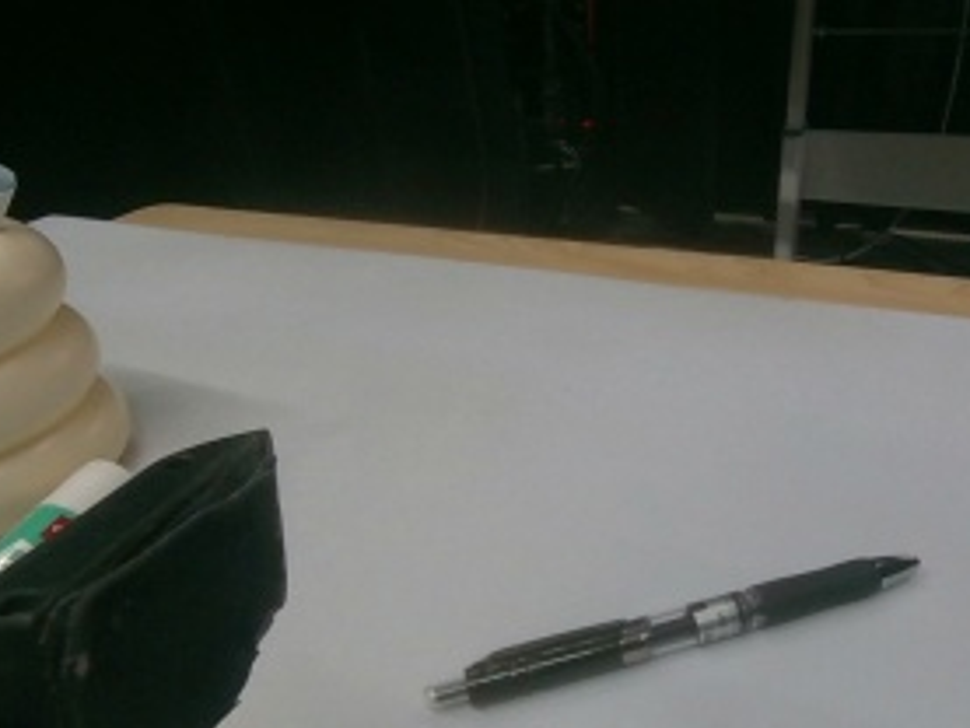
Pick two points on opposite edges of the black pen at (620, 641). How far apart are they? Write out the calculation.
True size ≈ 14.7 cm
Edges: (428, 695), (914, 560)
Size in the image = √((914 − 428)² + (695 − 560)²) = 504 px
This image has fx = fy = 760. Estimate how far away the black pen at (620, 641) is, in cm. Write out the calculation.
Distance from the camera = focal length × true size ÷ size in the image = 760 × 14.7 ÷ 504 = 22.2 cm
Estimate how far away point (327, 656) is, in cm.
22.4
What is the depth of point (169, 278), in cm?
48.9
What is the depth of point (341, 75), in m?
1.480
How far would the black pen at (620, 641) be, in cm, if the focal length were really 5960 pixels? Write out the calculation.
Distance from the camera = focal length × true size ÷ size in the image = 5960 × 14.7 ÷ 504 = 173.8 cm
